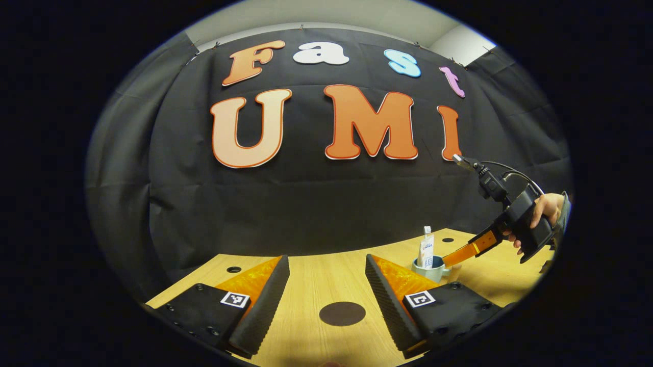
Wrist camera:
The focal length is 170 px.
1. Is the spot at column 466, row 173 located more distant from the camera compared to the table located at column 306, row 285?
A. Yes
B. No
A
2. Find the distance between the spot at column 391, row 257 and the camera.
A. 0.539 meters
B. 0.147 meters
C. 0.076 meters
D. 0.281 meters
A
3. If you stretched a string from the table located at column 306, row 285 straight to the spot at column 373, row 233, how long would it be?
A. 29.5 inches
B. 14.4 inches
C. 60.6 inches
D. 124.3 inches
B
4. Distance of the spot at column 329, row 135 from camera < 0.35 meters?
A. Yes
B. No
B
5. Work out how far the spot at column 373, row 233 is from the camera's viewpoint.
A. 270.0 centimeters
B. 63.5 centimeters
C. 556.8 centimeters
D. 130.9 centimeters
B
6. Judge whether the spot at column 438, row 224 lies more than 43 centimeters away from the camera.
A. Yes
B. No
A
